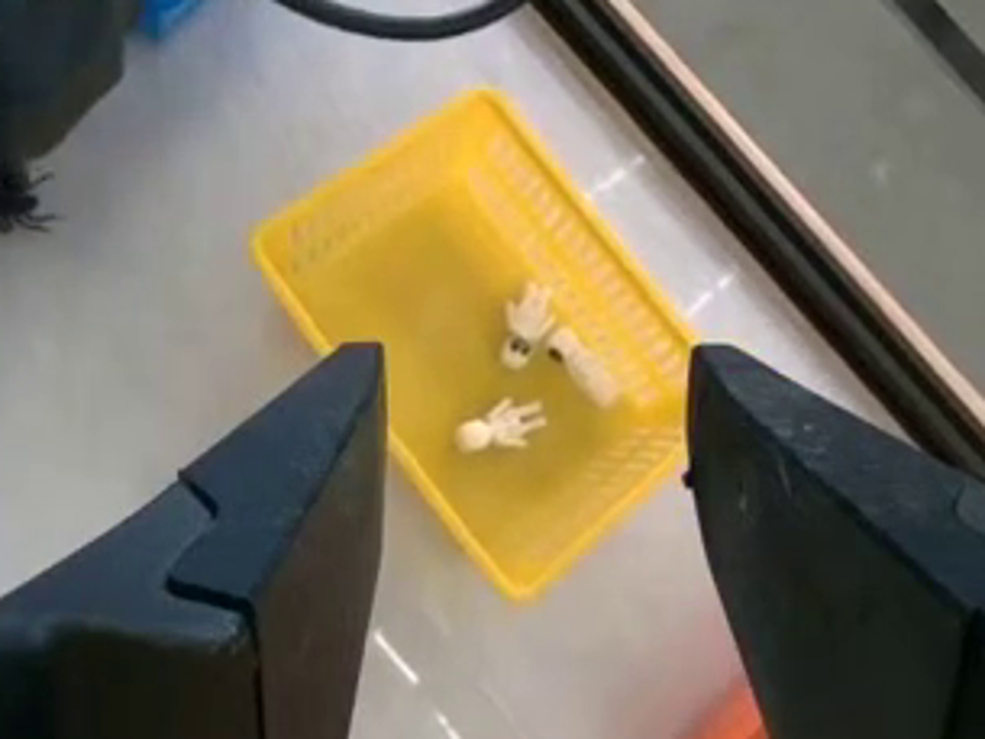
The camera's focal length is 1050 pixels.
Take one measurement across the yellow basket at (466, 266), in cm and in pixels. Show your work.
Physical size ≈ 15.5 cm
Edge pixels: (365, 156), (632, 513)
Size in the image = √((632 - 365)² + (513 - 156)²) = 446 px
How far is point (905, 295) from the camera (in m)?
1.509
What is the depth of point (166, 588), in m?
0.060
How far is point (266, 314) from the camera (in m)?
0.403
